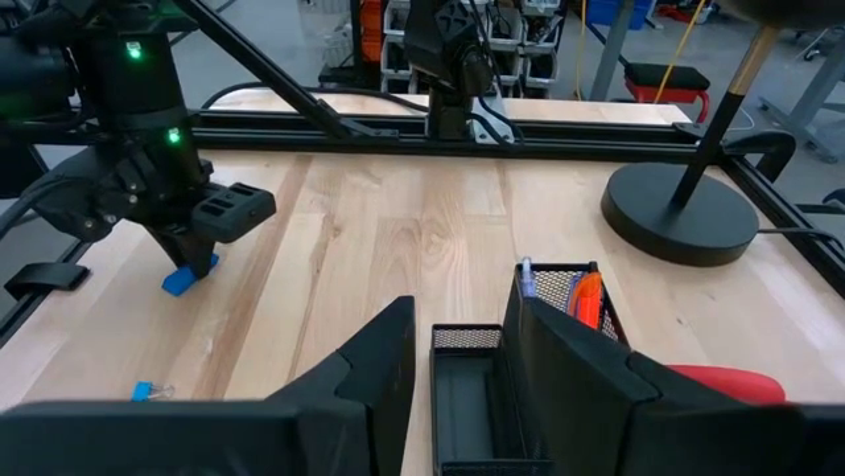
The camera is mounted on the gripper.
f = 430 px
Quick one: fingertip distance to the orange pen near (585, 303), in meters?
approximately 0.160 meters
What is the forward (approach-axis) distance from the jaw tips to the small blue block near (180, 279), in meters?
approximately 0.245 meters
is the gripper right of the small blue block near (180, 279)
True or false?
true
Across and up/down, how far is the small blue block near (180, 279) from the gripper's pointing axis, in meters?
0.228 meters to the left, 0.110 meters down
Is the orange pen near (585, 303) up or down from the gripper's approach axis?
down
